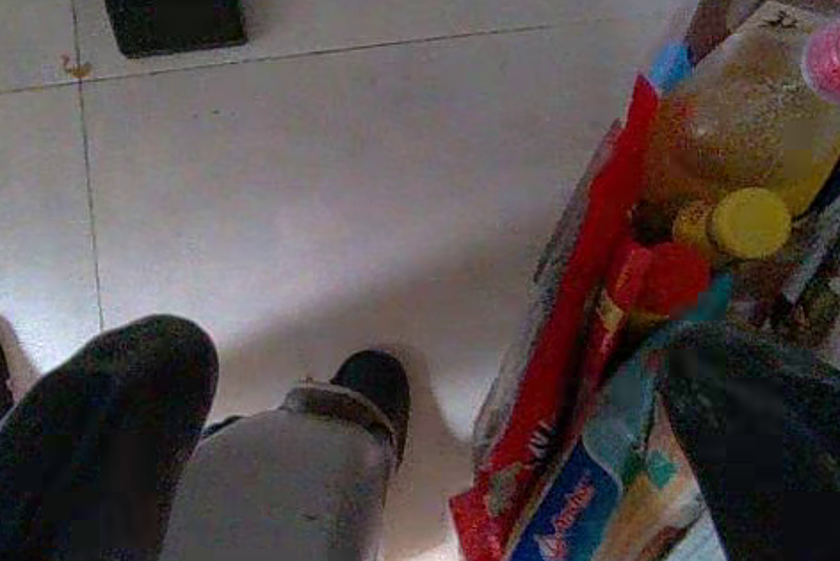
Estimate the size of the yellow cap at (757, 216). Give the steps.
True size: about 2.3 cm
Edge pixels: (724, 250), (778, 196)
Size in pixels = sqrt((778 - 724)^2 + (250 - 196)^2) = 76 px
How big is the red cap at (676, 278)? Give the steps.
True size: about 2.4 cm
Edge pixels: (666, 315), (686, 246)
Size in pixels = sqrt((686 - 666)^2 + (315 - 246)^2) = 72 px
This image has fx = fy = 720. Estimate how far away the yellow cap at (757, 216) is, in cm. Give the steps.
Distance from the camera = focal length * true size / size in pixels = 720 * 2.3 / 76 = 21.8 cm
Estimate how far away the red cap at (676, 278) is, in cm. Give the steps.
Distance from the camera = focal length * true size / size in pixels = 720 * 2.4 / 72 = 24.0 cm
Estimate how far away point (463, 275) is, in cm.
63.8
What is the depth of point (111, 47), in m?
0.655
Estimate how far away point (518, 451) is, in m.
0.291
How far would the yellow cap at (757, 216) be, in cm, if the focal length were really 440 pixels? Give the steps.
Distance from the camera = focal length * true size / size in pixels = 440 * 2.3 / 76 = 13.3 cm
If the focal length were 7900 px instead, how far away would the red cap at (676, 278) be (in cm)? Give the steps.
Distance from the camera = focal length * true size / size in pixels = 7900 * 2.4 / 72 = 263.3 cm
